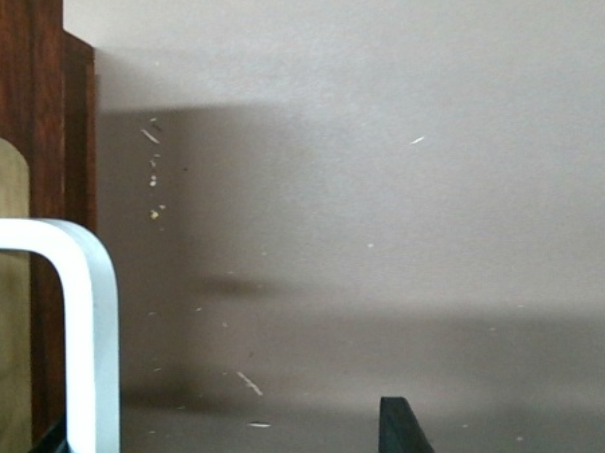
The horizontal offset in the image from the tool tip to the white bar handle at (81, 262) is 36 mm to the left.
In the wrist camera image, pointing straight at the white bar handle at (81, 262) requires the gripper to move up.
